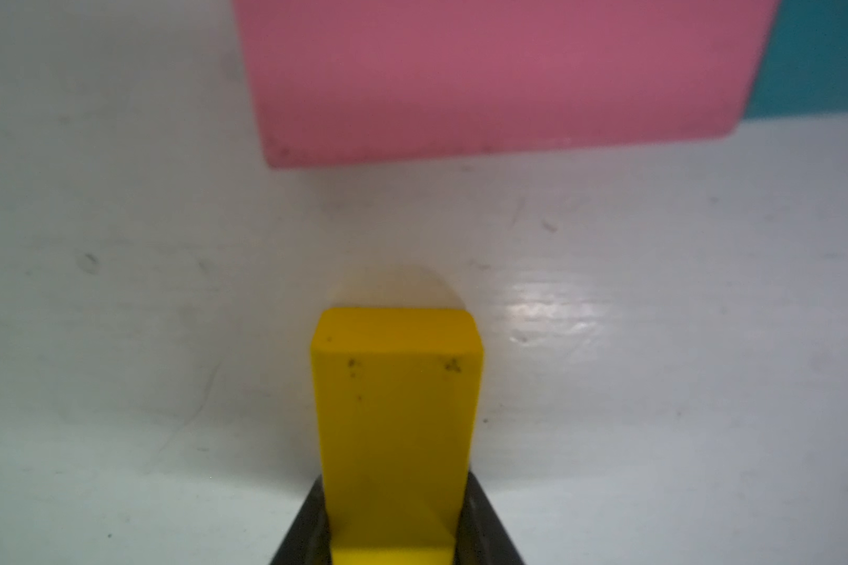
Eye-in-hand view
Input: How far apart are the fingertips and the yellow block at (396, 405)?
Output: ~4.4 cm
